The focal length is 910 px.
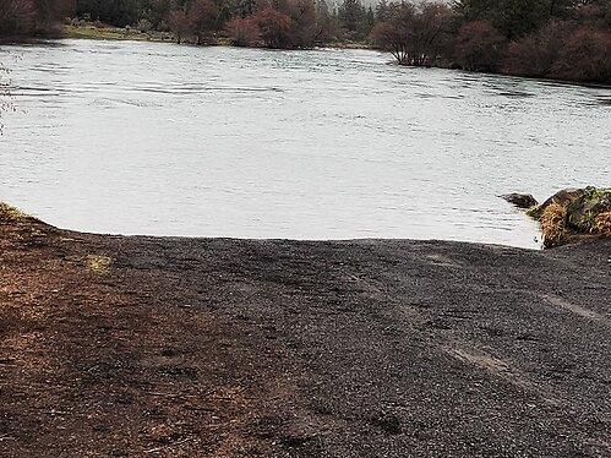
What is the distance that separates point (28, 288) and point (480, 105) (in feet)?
125

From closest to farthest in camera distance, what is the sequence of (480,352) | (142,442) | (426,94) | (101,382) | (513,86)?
(142,442) < (101,382) < (480,352) < (426,94) < (513,86)

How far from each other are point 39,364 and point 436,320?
3501mm

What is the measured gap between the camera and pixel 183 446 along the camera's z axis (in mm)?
4758

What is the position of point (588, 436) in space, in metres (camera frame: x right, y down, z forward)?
(1.60, 1.16, 5.25)

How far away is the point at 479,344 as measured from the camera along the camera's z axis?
7.17 m

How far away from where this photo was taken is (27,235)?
10071 mm

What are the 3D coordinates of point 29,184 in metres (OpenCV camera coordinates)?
(-5.05, -0.84, 16.78)

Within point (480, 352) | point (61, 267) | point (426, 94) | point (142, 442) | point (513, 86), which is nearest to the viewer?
point (142, 442)

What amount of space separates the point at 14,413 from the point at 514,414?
9.41 feet

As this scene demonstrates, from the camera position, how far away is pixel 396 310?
325 inches

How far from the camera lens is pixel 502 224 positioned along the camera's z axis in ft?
52.0

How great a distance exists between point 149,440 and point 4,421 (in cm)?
78

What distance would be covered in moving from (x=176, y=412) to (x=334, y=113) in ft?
105

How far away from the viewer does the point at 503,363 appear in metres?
6.68

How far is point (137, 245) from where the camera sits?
34.3 ft

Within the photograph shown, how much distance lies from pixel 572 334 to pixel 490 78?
67.1 m

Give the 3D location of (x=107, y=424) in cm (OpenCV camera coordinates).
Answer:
(-105, 103, 496)

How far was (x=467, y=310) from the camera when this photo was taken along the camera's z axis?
8422 millimetres

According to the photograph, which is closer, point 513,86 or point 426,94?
point 426,94

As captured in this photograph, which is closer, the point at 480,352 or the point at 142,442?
the point at 142,442

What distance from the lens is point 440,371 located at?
251 inches

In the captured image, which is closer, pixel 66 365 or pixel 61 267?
pixel 66 365
